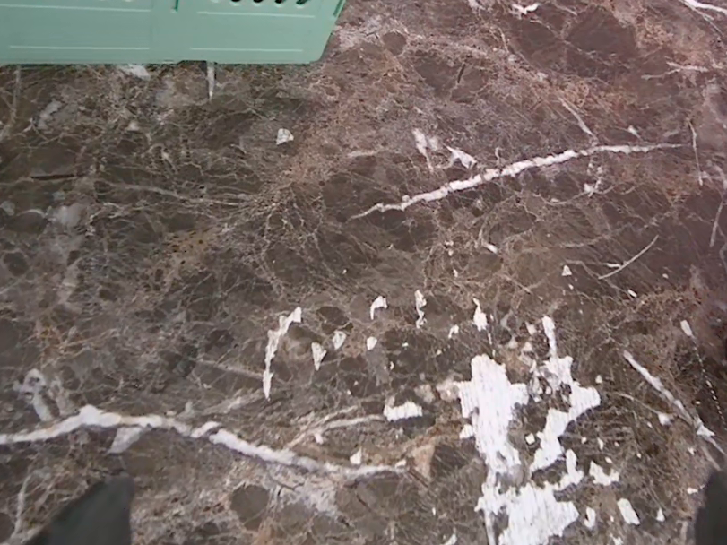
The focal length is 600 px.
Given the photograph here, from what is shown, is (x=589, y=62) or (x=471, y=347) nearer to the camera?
(x=471, y=347)

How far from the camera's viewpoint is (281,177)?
32.7 centimetres

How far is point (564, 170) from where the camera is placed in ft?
1.283

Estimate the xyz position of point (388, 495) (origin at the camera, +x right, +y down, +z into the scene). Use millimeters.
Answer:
(14, 96, 305)

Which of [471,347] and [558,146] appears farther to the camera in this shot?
[558,146]

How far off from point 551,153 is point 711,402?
7.00 inches

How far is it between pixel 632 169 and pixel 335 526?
0.292 meters

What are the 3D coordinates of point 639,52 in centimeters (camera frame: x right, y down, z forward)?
(22.3, -16.6, 44.8)

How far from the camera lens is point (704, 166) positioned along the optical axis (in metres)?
0.438

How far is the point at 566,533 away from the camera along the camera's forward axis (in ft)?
1.074

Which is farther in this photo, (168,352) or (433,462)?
(433,462)

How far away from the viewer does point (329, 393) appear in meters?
0.308

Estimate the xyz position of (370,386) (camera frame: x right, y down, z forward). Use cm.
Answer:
(0.5, 5.1, 31.5)

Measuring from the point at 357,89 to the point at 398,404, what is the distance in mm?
172

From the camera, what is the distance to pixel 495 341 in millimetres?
342

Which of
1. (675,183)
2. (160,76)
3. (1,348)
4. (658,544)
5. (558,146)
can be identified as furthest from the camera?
(675,183)

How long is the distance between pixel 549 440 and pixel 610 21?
31.1cm

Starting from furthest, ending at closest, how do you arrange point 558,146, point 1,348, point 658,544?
point 558,146 → point 658,544 → point 1,348

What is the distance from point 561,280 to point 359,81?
170 mm

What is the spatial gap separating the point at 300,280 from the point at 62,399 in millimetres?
111

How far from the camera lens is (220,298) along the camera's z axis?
0.303 metres

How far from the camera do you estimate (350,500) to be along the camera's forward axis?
0.300 m

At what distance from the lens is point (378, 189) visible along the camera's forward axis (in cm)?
34.3
